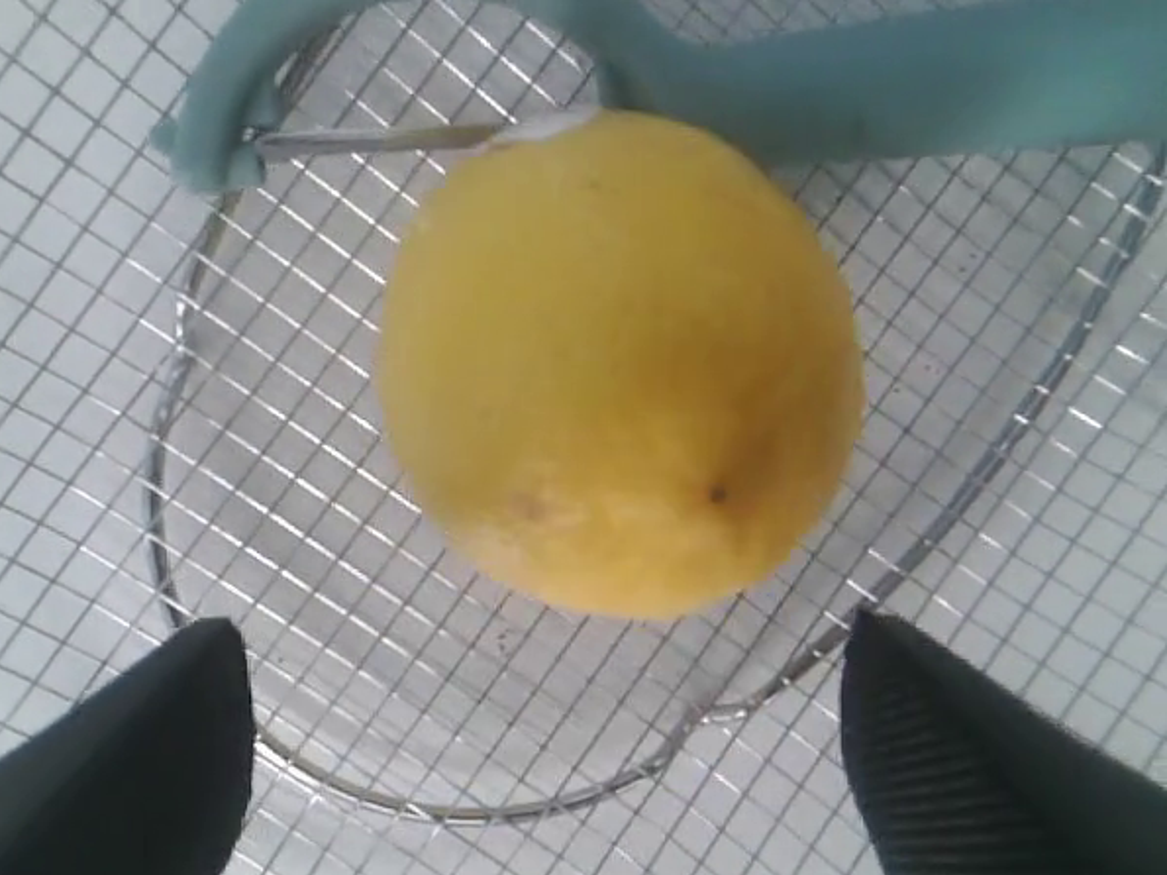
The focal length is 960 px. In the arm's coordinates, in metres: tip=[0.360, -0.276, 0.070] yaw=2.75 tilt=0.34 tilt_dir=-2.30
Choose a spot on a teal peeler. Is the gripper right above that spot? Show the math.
Teal peeler: pixel (1003, 73)
Going straight down, the gripper lands at: (515, 603)
Error right in the image ≈ 0.063 m
Error up in the image ≈ 0.080 m
Image right, in the arm's axes = (cos(yaw), sin(yaw)) = (cos(2.75), sin(2.75)) = (-0.924, 0.382)
Image up, in the arm's axes = (-sin(yaw), cos(yaw)) = (-0.382, -0.924)
Move = error right * image right + error up * image up = 0.063 * (-0.924, 0.382) + 0.080 * (-0.382, -0.924) = (-0.089, -0.050) m
New position = tip + move = (0.360, -0.276) + (-0.089, -0.050) = (0.271, -0.326) m
Length of the move = sqrt((-0.089)^2 + (-0.050)^2) = 0.102 m
Lined up (within 0.02 m)? 0.102 >= 0.02, so no
